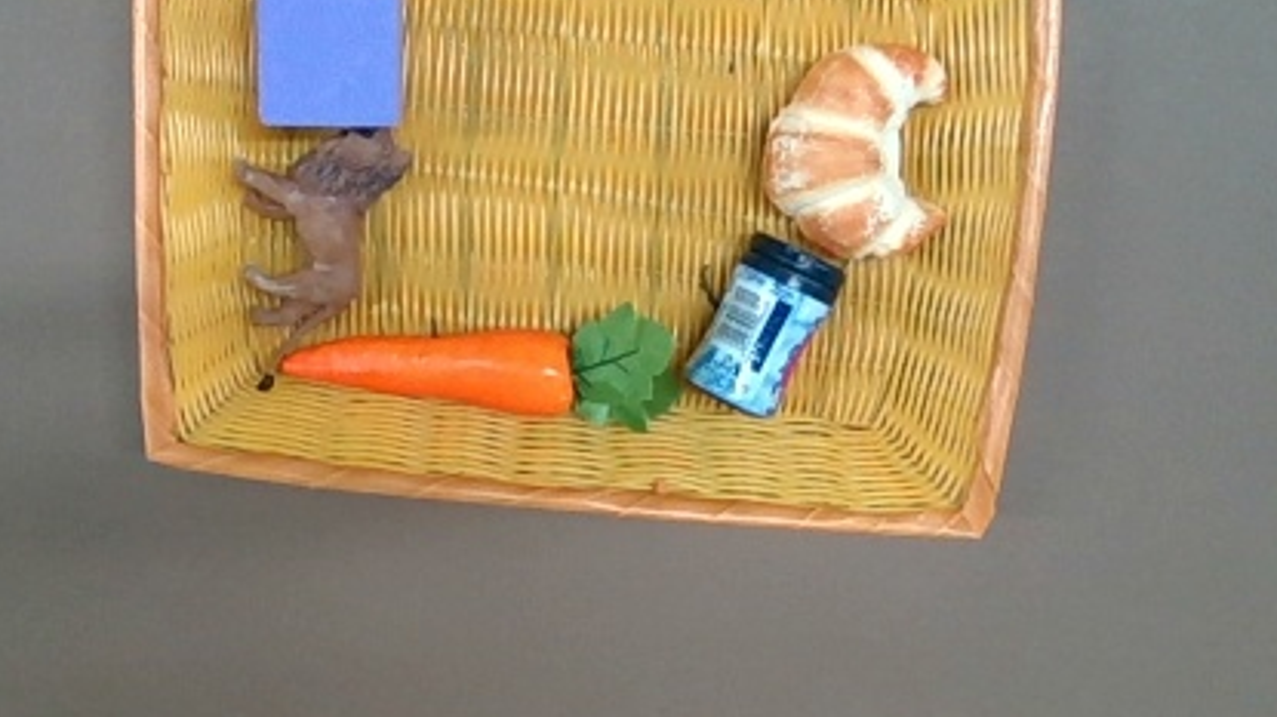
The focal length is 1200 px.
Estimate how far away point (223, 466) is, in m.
0.531
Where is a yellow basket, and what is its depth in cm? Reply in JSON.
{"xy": [623, 10], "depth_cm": 56.1}
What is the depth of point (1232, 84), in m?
0.567
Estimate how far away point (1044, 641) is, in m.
0.617
